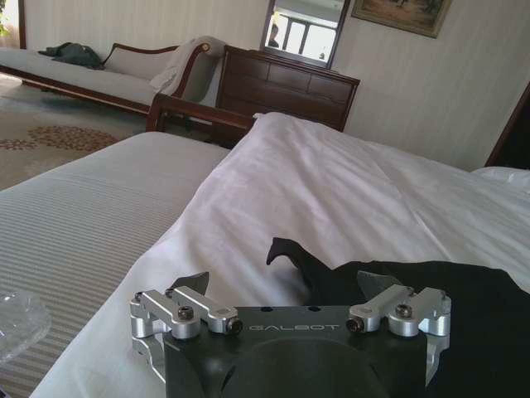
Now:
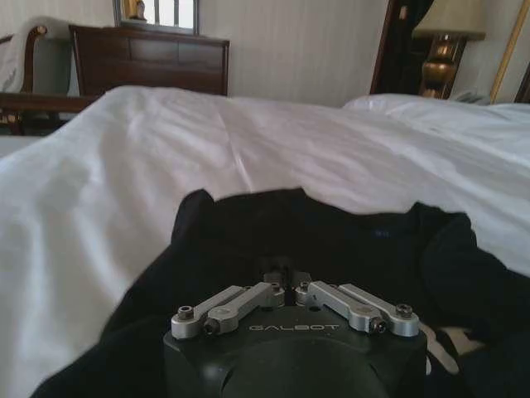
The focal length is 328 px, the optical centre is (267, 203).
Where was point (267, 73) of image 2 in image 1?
[385, 116]
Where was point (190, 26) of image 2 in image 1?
[324, 60]
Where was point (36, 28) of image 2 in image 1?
[201, 45]
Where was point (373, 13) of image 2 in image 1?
[516, 77]
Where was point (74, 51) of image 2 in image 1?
[222, 67]
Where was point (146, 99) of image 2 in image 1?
[303, 132]
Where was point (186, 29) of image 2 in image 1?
[320, 62]
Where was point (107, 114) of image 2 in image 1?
[280, 143]
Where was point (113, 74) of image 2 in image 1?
[248, 91]
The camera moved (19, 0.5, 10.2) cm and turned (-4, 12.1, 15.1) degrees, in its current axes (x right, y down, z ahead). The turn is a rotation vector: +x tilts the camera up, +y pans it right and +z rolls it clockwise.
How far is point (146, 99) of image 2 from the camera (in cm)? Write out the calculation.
In image 1: (303, 132)
Lens distortion: small
With the camera's turn undone = (303, 132) rotated by (4, -12.1, -15.1) degrees = (211, 109)
Parallax in x = 211 − 146 = 65 px
Pixels from centre = 211 − 267 = -56 px
Depth = (focal length × move right − pixels from centre × move ahead) / parallax = (328 × 19 − (-56) × 10.2) / 65 = (6232 − (-571.2)) / 65 = 6803.2 / 65 = 104.7 cm
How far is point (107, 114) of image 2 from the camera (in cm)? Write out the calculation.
In image 1: (280, 143)
Lens distortion: small
With the camera's turn undone = (280, 143) rotated by (4, -12.1, -15.1) degrees = (191, 126)
Parallax in x = 191 − 107 = 84 px
Pixels from centre = 191 − 267 = -76 px
Depth = (focal length × move right − pixels from centre × move ahead) / parallax = (328 × 19 − (-76) × 10.2) / 84 = (6232 − (-775.2)) / 84 = 7007.2 / 84 = 83.4 cm
